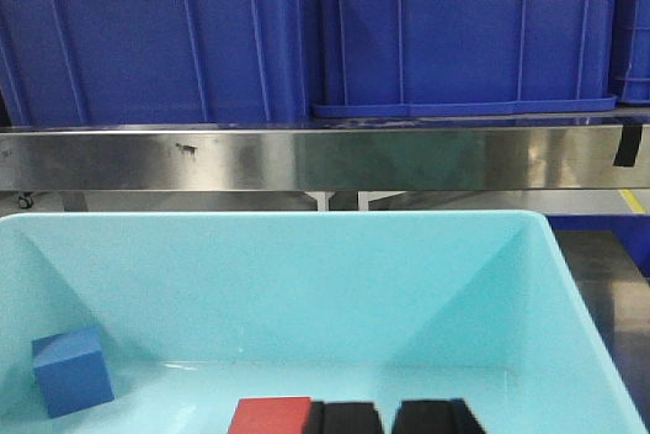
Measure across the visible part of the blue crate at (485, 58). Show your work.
Physical size ≈ 32.3 cm
Edges: (325, 58), (608, 58)
Apparent size = 608 − 325 = 283 px
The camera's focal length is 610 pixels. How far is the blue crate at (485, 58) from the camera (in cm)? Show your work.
Depth = focal length × physical size / apparent size = 610 × 32.3 / 283 = 69.6 cm
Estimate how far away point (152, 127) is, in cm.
60.0
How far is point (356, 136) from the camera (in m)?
0.556
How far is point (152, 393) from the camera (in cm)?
36.0
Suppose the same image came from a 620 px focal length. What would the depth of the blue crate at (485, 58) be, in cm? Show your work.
Depth = focal length × physical size / apparent size = 620 × 32.3 / 283 = 70.8 cm
